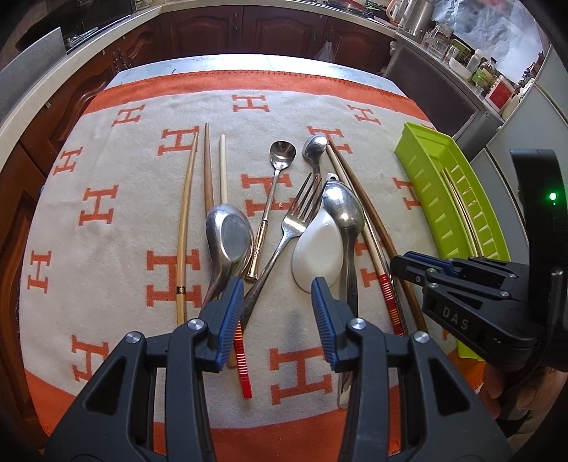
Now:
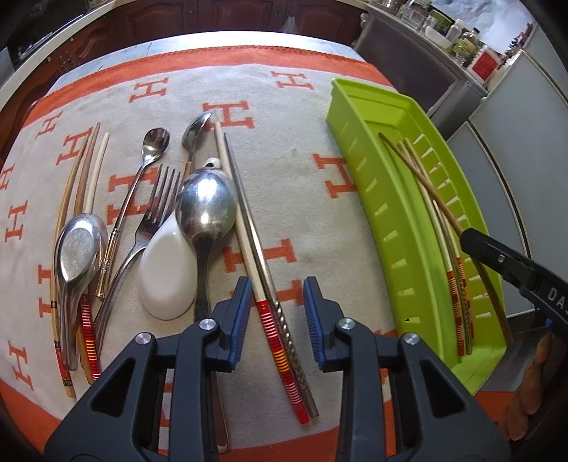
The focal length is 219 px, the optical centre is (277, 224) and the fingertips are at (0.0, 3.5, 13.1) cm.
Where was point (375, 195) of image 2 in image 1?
[434, 209]
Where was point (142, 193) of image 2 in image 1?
[280, 193]
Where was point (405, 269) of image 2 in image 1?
[457, 254]
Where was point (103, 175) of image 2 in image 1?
[231, 173]
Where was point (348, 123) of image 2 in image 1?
[415, 157]
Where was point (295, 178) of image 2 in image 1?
[386, 194]
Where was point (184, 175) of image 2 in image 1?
[317, 183]
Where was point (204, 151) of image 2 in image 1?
[323, 167]
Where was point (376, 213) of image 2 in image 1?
[436, 220]
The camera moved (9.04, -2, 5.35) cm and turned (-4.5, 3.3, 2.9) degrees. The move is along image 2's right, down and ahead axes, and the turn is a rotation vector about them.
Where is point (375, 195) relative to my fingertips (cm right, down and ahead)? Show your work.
Same point in image 1: (434, 209)
Lens distortion: too large to triangulate
Estimated depth ≈ 14.9 cm
Right of the camera ≈ 7.2 cm
Down from the camera ≈ -2.1 cm
Offset = (right, down, depth) - fingertips = (7.2, -2.1, 14.9) - (0.0, 3.5, 13.1) = (7.2, -5.6, 1.8) cm
Between the fingers? no
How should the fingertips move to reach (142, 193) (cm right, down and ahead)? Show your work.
Same point in image 1: (280, 193)
Lens distortion: too large to triangulate
Estimated depth ≈ 13.9 cm
Right of the camera ≈ -10.0 cm
Down from the camera ≈ -2.3 cm
Offset = (right, down, depth) - fingertips = (-10.0, -2.3, 13.9) - (0.0, 3.5, 13.1) = (-10.0, -5.8, 0.8) cm
Between the fingers? no
